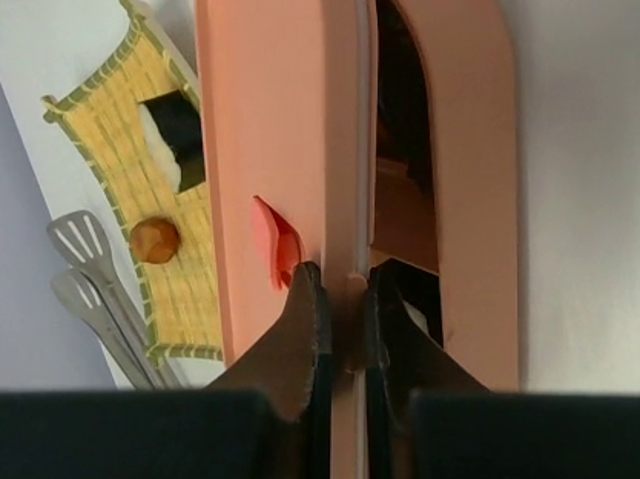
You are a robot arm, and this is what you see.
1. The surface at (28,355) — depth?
0.759 meters
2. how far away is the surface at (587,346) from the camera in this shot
0.185 meters
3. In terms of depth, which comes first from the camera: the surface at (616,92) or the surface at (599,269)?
The surface at (616,92)
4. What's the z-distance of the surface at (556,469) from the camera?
0.032 meters
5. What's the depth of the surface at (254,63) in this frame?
0.151 meters
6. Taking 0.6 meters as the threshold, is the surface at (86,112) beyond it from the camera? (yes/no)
No
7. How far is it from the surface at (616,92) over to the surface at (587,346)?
0.081 meters
